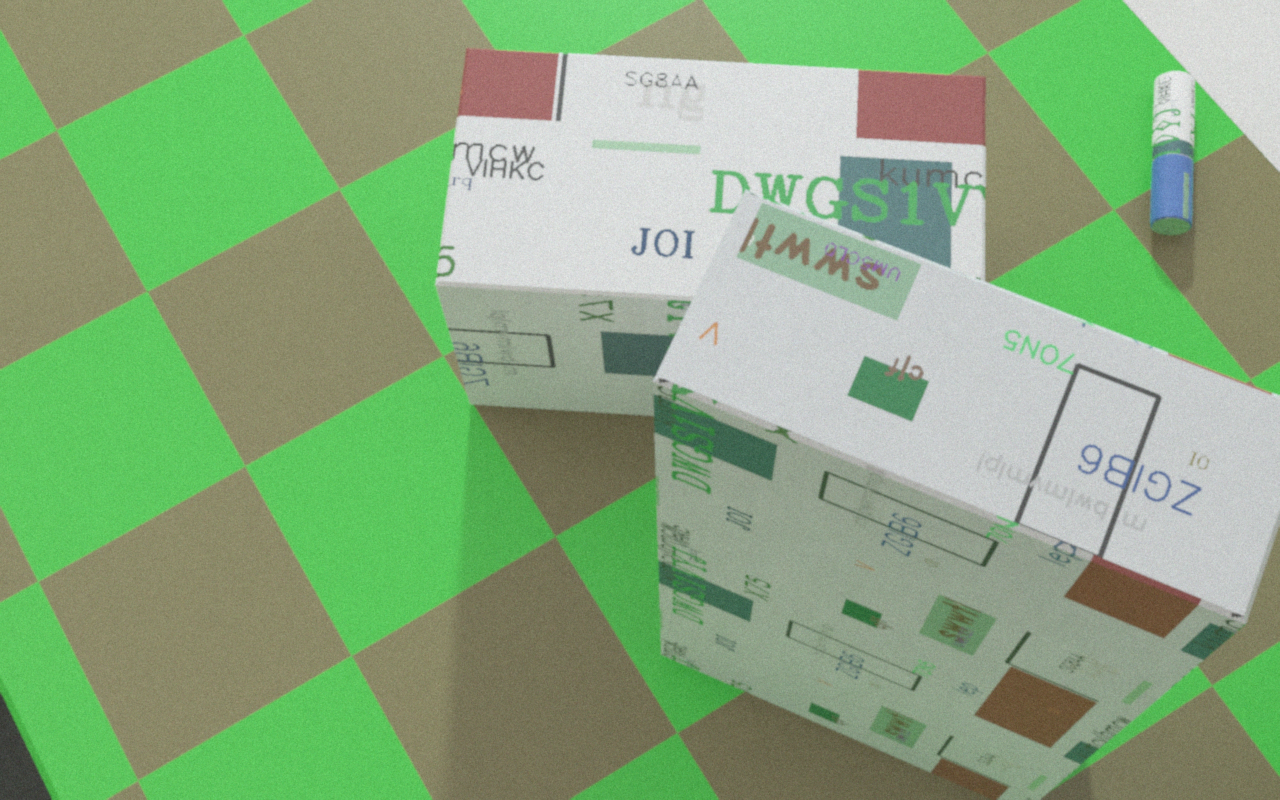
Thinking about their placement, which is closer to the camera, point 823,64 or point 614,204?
point 614,204

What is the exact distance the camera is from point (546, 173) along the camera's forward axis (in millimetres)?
396

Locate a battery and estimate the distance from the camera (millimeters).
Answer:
(1172, 153), 465 millimeters

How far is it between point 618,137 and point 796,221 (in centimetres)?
13.0

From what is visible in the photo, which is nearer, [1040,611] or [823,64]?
[1040,611]

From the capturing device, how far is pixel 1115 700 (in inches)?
12.15

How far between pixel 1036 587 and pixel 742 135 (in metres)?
0.16

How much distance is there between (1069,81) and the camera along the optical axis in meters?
0.48

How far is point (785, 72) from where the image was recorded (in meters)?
0.41

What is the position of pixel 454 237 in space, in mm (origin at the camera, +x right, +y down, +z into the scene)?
(-41, -36, 391)

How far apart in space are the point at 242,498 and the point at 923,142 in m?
0.19

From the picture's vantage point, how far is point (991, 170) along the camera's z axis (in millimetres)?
476

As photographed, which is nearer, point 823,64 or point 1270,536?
point 1270,536

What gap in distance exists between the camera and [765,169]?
39.6cm

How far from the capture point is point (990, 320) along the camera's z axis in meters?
0.27

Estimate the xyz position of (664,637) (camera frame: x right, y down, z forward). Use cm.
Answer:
(0.6, 5.5, 41.1)

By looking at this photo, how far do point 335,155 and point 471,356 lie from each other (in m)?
0.09

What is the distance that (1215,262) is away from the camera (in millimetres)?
465
